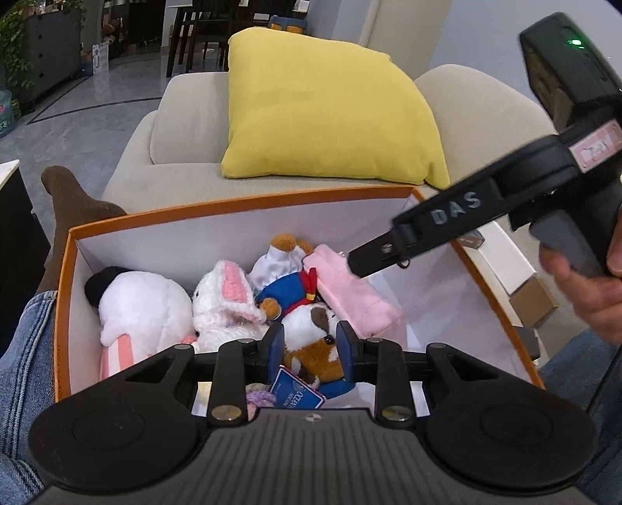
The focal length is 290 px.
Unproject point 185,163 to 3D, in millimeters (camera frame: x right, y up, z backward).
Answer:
(-212, 166, -425)

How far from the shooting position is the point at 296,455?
1.92 inches

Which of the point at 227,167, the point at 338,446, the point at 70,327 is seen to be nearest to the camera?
the point at 338,446

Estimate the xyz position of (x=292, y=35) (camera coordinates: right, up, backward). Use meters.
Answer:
(-0.041, 0.435, -0.426)

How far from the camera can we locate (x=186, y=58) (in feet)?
7.027

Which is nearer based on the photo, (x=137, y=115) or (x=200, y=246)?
(x=200, y=246)

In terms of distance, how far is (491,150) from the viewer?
17.70 inches

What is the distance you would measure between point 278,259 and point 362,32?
1854 mm

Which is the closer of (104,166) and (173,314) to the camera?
(173,314)

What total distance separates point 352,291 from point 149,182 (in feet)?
1.171

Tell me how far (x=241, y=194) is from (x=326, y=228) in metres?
0.182

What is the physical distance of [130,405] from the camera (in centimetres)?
5.5

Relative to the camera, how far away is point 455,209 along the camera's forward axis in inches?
3.43

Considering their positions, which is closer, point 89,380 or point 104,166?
point 89,380

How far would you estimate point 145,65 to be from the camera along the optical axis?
7.288 ft

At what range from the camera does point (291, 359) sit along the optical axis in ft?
0.621

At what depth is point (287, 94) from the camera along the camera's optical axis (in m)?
0.384

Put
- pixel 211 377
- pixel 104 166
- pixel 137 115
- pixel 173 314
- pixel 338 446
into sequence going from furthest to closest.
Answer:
1. pixel 137 115
2. pixel 104 166
3. pixel 173 314
4. pixel 211 377
5. pixel 338 446

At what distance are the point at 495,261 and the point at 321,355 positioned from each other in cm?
36.3

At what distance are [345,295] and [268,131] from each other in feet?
0.933

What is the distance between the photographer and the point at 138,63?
7.552 ft

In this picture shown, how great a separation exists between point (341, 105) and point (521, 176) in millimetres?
402

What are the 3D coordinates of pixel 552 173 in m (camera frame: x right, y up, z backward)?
(0.072, 0.027, -0.062)
